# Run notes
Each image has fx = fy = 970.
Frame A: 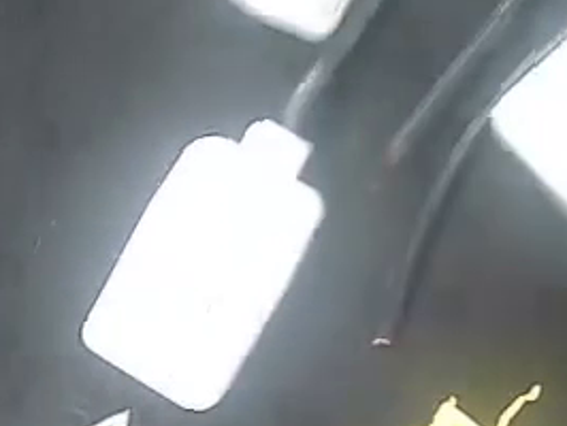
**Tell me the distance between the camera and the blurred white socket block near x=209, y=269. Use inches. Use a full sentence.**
The estimated depth of the blurred white socket block near x=209, y=269 from the camera is 7.7 inches.

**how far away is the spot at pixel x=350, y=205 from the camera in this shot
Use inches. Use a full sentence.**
The spot at pixel x=350, y=205 lies at roughly 7.8 inches from the camera.

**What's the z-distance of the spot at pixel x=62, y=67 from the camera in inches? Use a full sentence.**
The image puts the spot at pixel x=62, y=67 at a depth of 8.5 inches.

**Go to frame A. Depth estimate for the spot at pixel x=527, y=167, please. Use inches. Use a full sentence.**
Measured from the camera, the spot at pixel x=527, y=167 is 7.5 inches away.

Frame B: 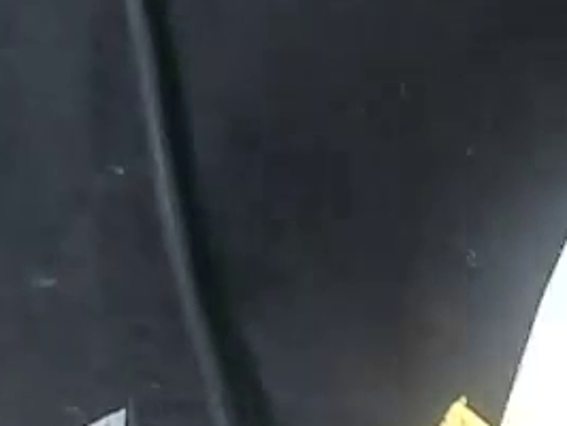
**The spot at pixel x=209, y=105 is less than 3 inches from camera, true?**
no

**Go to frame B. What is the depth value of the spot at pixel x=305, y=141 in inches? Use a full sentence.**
The spot at pixel x=305, y=141 appears at a camera distance of 5.7 inches.

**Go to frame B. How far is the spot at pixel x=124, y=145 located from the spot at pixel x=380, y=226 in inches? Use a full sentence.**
The Euclidean distance from the spot at pixel x=124, y=145 to the spot at pixel x=380, y=226 measures 1.6 inches.

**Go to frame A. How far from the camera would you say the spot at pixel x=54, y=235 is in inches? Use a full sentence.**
Measured from the camera, the spot at pixel x=54, y=235 is 8.5 inches away.

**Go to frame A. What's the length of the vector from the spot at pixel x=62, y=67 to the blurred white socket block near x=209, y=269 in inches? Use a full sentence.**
A string stretched from the spot at pixel x=62, y=67 to the blurred white socket block near x=209, y=269 would measure 2.3 inches.

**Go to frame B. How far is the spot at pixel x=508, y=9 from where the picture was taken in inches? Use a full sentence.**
The image puts the spot at pixel x=508, y=9 at a depth of 5.5 inches.

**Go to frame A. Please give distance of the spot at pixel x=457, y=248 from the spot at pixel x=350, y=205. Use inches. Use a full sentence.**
The Euclidean distance from the spot at pixel x=457, y=248 to the spot at pixel x=350, y=205 measures 0.9 inches.

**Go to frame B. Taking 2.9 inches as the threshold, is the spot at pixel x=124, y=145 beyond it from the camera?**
yes

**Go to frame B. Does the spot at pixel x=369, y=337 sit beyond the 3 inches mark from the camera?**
yes

